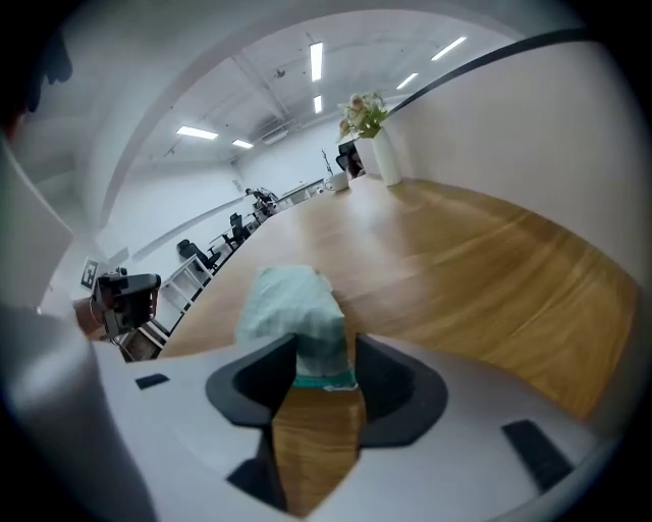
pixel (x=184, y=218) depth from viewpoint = 2930 mm
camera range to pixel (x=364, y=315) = 149 mm
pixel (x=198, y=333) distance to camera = 238 mm
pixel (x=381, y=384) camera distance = 67 mm
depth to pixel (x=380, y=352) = 72 mm
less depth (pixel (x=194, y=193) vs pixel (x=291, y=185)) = Pixel (x=194, y=193)
